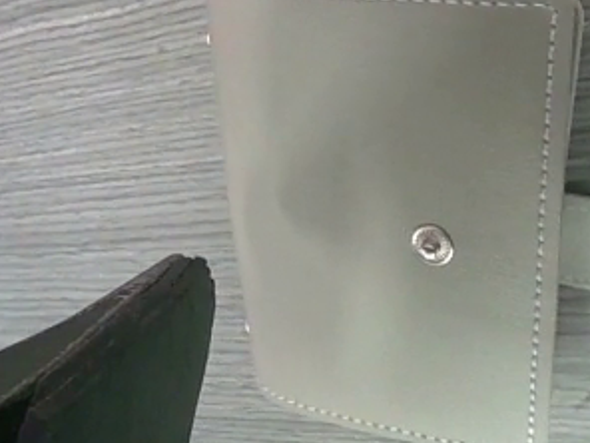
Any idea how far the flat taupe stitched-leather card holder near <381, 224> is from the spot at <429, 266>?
0.5 inches
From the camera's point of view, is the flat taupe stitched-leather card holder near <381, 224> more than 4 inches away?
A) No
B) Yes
B) Yes
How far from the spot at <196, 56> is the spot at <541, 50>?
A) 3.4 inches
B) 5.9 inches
A) 3.4 inches
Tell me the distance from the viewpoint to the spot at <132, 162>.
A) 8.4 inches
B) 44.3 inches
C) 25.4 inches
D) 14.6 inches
A) 8.4 inches
